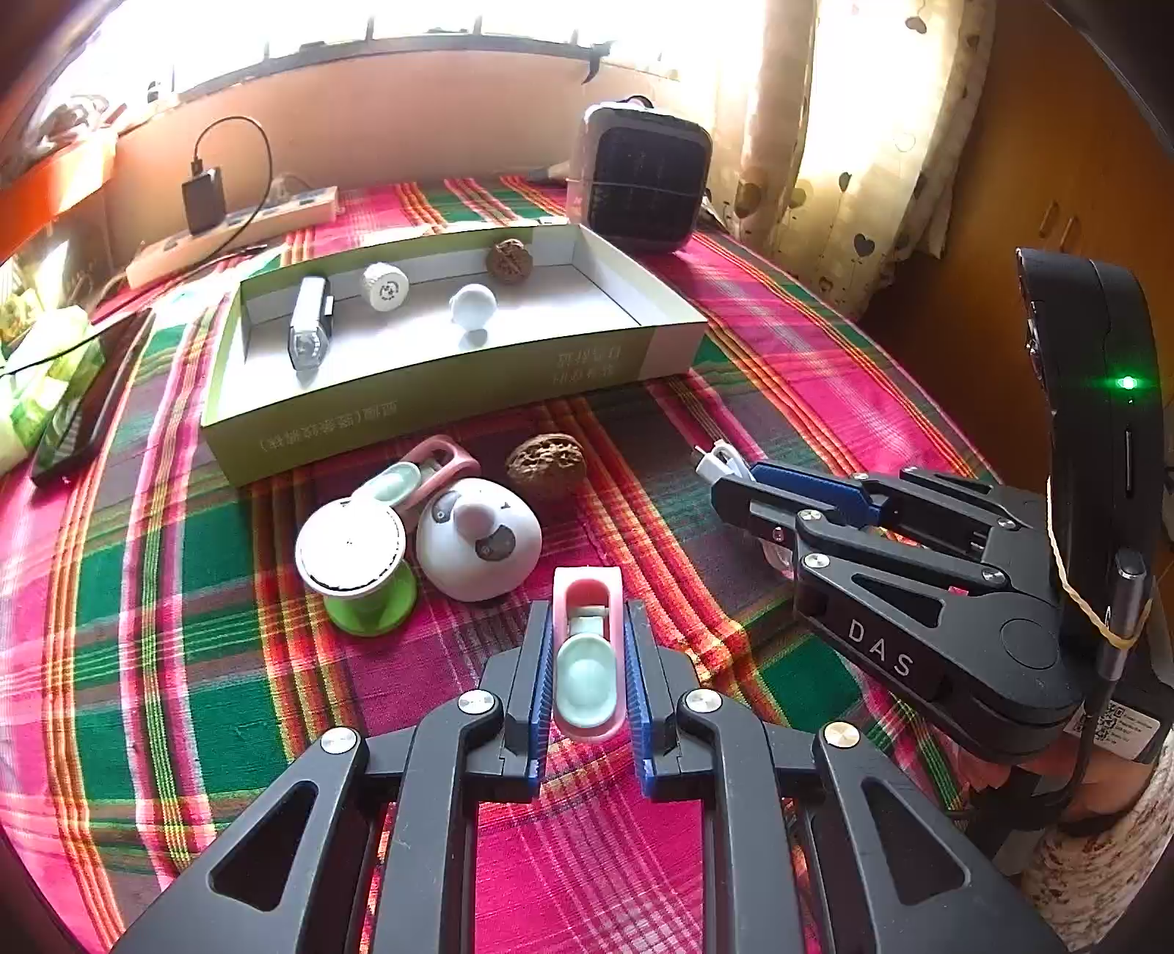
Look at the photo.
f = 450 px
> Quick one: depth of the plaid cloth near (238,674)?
around 11 centimetres
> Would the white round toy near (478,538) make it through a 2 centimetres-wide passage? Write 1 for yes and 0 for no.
0
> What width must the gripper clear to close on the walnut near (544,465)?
around 3 centimetres
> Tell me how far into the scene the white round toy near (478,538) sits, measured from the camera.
around 14 centimetres
